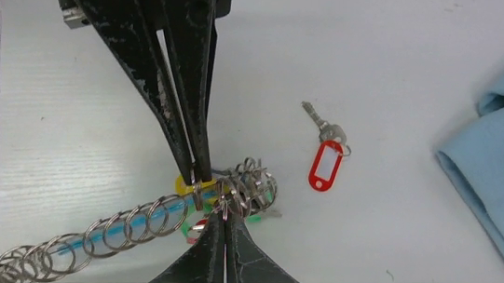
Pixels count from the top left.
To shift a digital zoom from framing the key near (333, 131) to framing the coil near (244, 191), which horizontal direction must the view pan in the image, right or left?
Left
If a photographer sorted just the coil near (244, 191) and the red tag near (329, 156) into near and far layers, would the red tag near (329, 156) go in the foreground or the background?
The background
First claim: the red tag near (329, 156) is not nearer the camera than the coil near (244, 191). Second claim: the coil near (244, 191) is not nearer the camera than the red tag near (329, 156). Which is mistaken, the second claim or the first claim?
The second claim
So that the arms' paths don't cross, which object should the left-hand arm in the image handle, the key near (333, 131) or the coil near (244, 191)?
The coil
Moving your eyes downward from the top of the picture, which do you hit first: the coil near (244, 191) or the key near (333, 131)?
The key
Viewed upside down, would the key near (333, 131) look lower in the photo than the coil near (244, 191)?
Yes
